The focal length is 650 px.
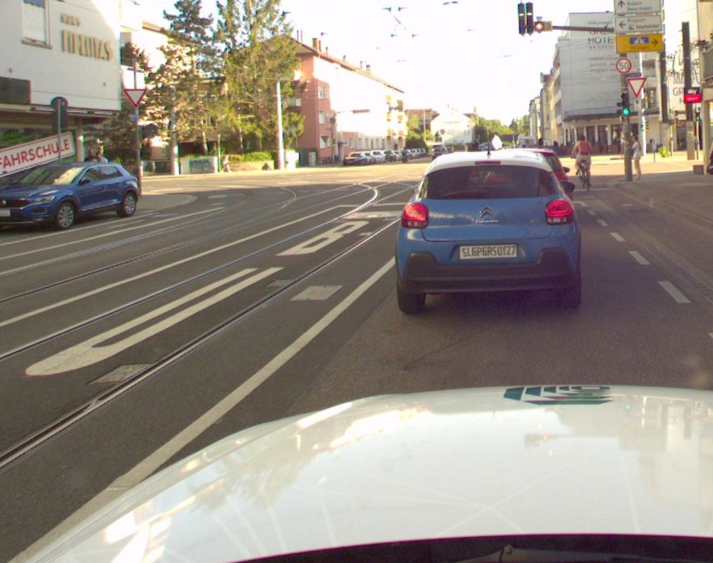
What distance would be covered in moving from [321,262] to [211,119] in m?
53.8

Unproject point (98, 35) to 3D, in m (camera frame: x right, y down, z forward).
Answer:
(-8.85, -8.77, 25.46)

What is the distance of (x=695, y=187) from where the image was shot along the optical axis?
15401mm

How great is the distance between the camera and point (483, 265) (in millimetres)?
5653

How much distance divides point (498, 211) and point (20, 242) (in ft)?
43.0

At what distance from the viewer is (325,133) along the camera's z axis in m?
74.8

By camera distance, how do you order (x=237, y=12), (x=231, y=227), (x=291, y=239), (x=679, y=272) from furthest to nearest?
(x=237, y=12) > (x=231, y=227) > (x=291, y=239) > (x=679, y=272)

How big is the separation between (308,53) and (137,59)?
15.6 meters

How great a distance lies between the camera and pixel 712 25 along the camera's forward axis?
18.0 metres

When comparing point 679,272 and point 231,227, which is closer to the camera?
point 679,272

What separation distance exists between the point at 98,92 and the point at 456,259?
76.4 ft

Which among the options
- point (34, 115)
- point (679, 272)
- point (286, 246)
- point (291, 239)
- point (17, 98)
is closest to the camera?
point (679, 272)

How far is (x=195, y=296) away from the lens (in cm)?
788

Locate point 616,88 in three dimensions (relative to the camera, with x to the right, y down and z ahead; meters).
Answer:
(28.57, -20.61, 66.33)

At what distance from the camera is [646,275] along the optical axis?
6.98 m

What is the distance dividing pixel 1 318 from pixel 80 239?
7581 millimetres

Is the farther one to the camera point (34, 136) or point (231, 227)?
point (34, 136)

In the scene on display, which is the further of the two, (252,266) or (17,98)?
(17,98)

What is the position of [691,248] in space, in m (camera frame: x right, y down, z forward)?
(4.59, -0.33, 8.29)

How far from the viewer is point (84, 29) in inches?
976

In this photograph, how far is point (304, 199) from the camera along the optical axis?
828 inches

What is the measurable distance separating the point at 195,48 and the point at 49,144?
3764 cm

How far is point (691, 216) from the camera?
1095 cm
